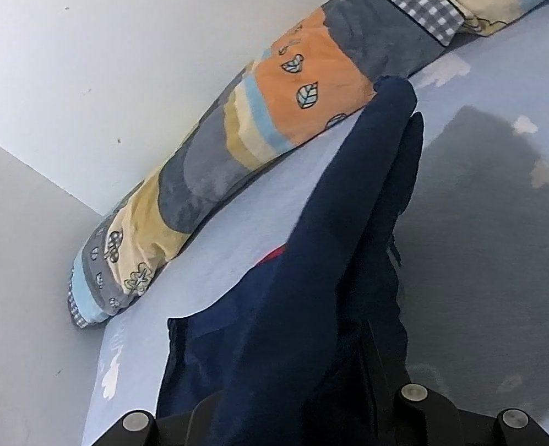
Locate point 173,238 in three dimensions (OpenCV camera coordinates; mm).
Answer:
(-218, 31, 708)

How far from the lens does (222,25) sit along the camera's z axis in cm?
88.2

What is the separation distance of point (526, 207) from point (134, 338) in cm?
79.6

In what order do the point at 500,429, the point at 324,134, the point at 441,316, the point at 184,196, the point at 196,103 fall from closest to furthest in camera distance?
the point at 500,429
the point at 441,316
the point at 324,134
the point at 184,196
the point at 196,103

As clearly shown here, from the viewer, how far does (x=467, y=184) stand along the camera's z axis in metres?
0.28

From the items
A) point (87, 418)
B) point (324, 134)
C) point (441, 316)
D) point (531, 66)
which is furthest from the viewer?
point (87, 418)

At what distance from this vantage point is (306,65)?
500 millimetres

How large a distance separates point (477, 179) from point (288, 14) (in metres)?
0.84

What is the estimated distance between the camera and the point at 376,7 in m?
0.41

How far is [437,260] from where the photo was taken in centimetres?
26.4

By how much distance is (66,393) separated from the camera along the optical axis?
0.79 metres

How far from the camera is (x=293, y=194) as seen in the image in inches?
20.20

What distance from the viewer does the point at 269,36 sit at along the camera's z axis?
912 mm

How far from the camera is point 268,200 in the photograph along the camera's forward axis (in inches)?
22.15

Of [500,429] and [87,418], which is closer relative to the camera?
[500,429]

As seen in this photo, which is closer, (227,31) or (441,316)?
(441,316)

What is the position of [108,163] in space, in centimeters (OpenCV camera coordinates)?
(-63.4, -23.0, 116.6)

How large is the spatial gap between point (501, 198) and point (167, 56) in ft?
3.29

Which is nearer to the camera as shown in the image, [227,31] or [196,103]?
[227,31]

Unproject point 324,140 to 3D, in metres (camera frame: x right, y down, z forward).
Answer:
(0.079, -0.134, 0.530)

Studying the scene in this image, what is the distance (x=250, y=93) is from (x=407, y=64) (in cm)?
27.0

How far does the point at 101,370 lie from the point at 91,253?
0.34 metres

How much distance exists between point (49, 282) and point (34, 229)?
0.700 ft
